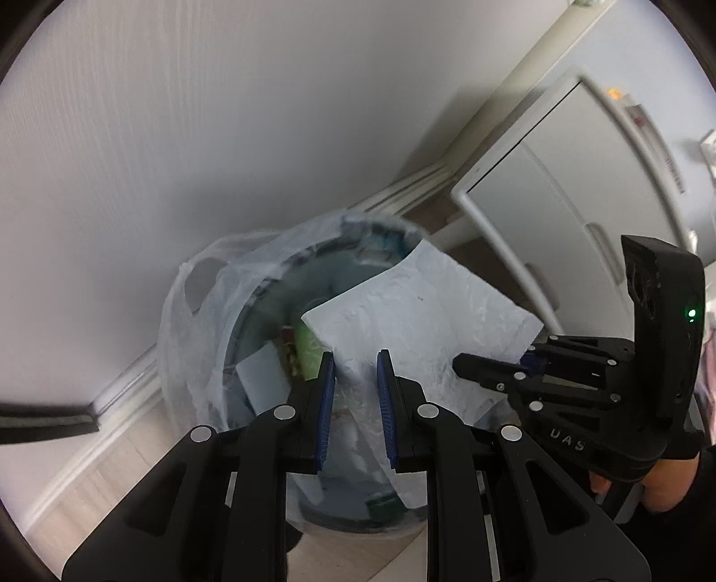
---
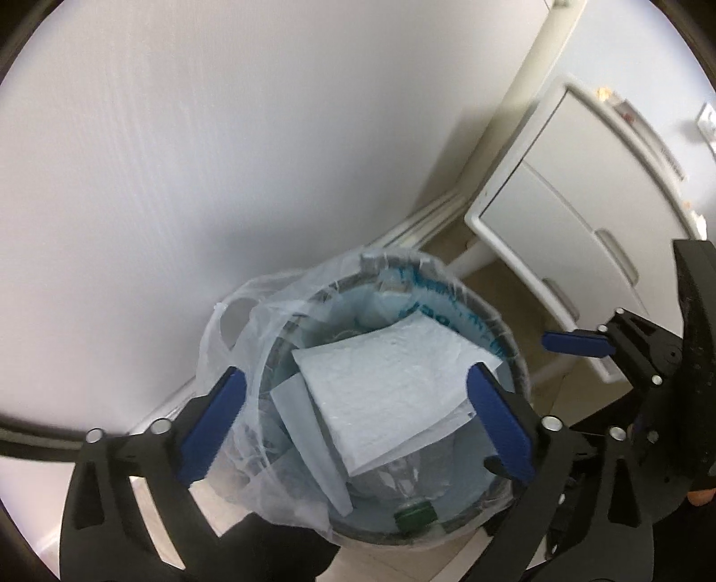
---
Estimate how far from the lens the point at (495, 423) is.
~7.7 cm
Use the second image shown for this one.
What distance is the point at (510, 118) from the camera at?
~45.7 cm
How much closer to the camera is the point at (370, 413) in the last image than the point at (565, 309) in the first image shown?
14.0 cm
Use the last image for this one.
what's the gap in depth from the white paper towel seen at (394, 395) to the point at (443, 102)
~8.1 cm
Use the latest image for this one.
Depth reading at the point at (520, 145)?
~25.5 cm
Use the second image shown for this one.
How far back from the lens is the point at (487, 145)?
~54.1 cm
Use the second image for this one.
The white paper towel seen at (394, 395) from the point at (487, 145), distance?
~61.8 cm
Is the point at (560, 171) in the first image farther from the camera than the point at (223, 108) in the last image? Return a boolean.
True
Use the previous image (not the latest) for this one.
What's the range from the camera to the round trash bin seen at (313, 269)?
~21.9 cm
